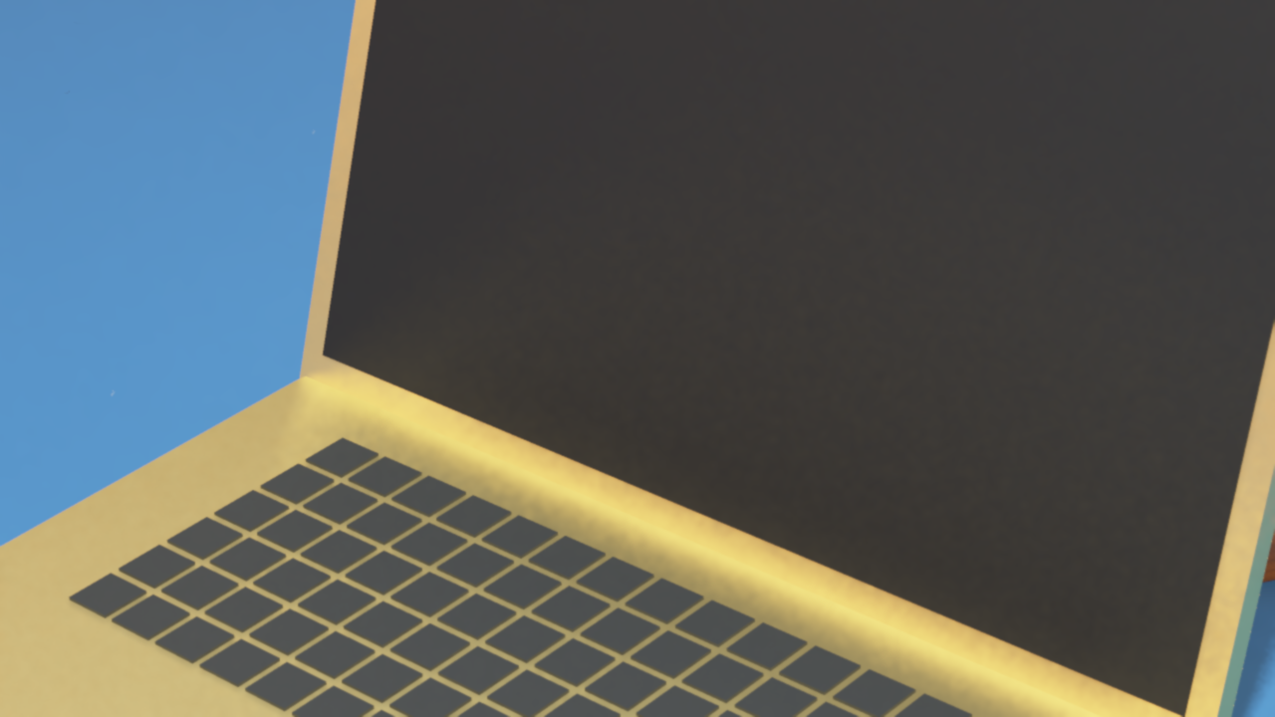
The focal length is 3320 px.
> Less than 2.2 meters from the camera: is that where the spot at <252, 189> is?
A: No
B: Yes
B
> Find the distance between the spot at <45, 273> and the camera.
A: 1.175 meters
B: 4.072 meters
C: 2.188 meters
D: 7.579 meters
A
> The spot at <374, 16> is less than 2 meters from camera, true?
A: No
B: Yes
B
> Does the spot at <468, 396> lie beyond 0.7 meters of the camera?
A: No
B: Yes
B
